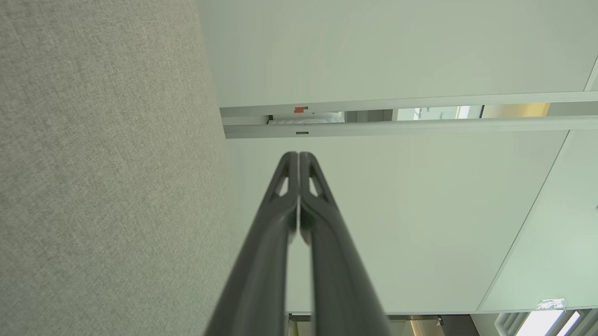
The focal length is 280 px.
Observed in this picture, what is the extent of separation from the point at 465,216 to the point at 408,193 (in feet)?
0.758

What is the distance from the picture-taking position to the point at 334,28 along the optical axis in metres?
0.630

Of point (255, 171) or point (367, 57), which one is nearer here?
point (367, 57)

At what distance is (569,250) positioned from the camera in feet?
3.469

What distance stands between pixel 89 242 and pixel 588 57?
1031 millimetres

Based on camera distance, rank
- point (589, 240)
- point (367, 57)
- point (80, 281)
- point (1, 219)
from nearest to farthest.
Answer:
point (1, 219), point (80, 281), point (367, 57), point (589, 240)

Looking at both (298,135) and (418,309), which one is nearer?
(298,135)

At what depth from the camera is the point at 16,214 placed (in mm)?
130

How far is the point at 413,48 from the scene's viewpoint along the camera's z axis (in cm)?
65.1

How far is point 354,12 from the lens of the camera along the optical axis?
61.1 cm

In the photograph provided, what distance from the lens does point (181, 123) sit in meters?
0.294

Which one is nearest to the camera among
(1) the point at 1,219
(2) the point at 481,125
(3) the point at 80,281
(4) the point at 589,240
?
(1) the point at 1,219

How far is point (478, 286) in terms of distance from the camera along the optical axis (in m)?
1.156

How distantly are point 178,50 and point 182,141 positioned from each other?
101 mm

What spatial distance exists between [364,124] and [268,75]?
0.979 ft

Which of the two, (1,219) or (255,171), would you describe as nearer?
(1,219)

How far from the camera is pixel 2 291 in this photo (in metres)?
0.126

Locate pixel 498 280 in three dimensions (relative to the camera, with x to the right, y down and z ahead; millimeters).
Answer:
(806, 456, 1151)

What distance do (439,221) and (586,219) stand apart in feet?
1.759

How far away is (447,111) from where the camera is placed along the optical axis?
2.474ft

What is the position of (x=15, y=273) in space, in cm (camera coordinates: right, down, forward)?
(-14.3, 5.4, 13.1)

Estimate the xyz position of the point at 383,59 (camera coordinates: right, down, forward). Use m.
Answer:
(0.209, -0.268, 0.668)

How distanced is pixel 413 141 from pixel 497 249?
0.596 metres
